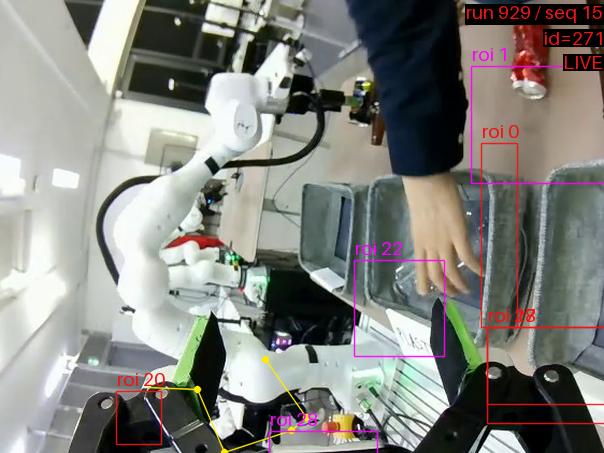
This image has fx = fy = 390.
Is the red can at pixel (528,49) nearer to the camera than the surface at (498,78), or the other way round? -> The red can at pixel (528,49)
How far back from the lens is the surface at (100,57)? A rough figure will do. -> 4.5 metres
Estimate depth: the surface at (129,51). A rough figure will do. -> 5.0 metres
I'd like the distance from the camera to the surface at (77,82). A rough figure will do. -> 3.7 metres
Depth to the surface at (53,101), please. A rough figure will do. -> 3.1 metres
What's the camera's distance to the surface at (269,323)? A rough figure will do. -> 2.3 metres
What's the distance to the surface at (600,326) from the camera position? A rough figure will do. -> 0.3 metres
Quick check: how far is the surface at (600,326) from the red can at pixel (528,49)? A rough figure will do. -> 0.4 metres
